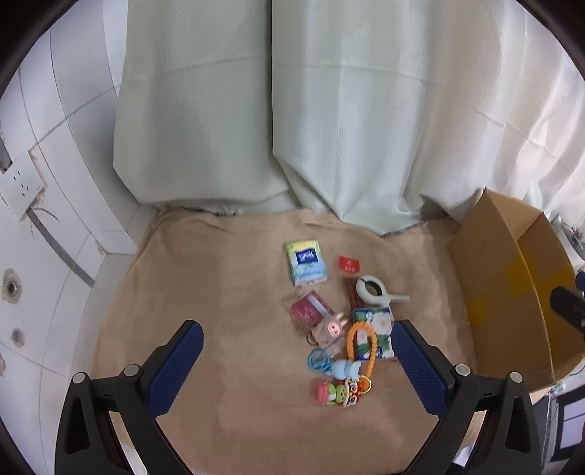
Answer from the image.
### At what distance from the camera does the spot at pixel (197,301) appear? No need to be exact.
13 in

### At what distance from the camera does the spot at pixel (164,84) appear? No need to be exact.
7 in

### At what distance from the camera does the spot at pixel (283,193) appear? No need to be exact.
16 in

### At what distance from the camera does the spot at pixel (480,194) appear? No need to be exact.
11 in

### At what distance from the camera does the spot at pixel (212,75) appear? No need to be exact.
8 in

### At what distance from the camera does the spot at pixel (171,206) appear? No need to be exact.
17 in

